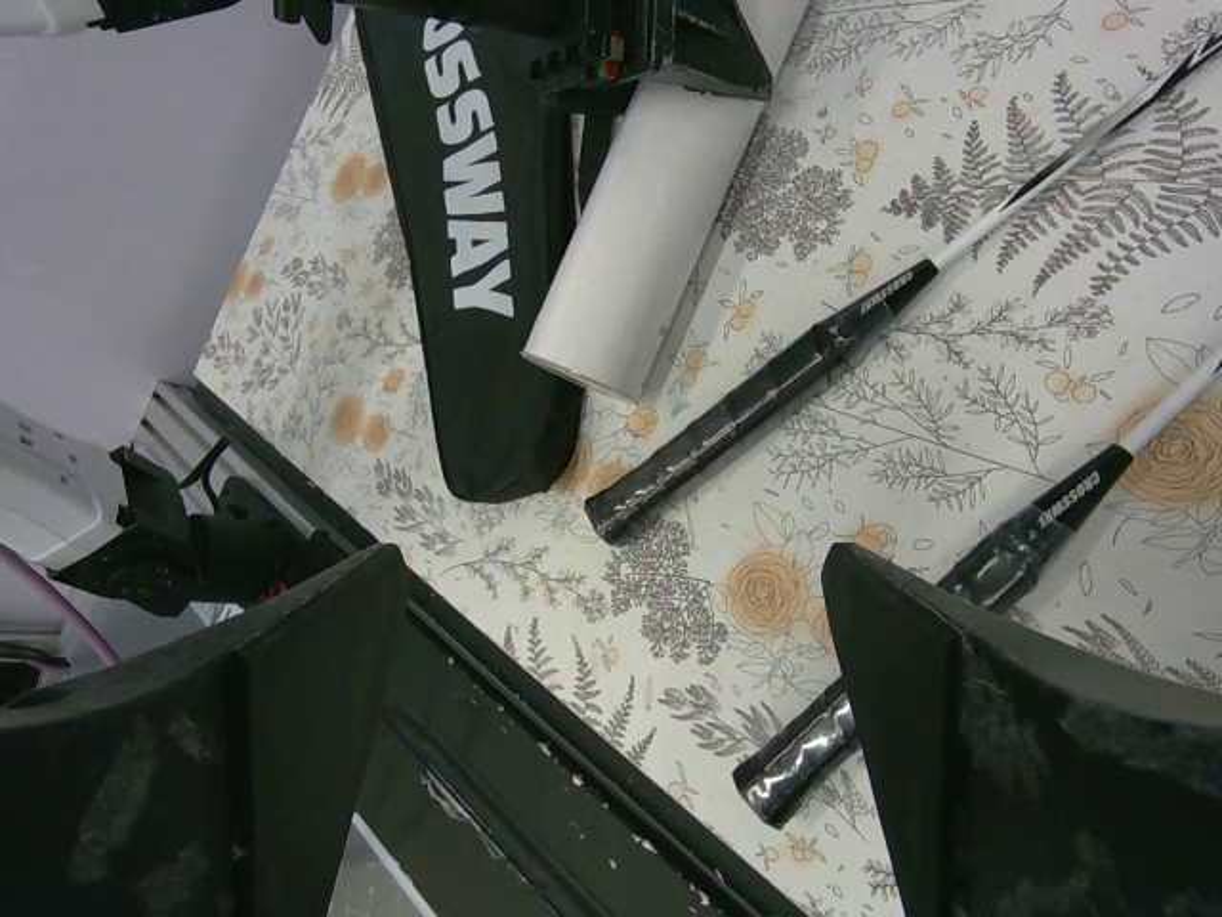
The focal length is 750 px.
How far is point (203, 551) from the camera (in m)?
0.509
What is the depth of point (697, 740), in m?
0.356
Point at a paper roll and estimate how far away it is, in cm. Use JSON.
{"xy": [680, 142], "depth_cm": 37.1}
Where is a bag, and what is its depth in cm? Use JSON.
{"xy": [478, 151], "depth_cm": 53.0}
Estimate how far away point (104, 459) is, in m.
0.455
